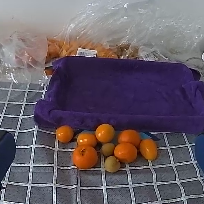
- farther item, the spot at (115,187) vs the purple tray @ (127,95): the purple tray @ (127,95)
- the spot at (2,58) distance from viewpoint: 49.9 centimeters
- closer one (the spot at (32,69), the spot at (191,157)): the spot at (191,157)
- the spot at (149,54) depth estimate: 58.5 centimeters
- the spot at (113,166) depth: 34.8 centimeters
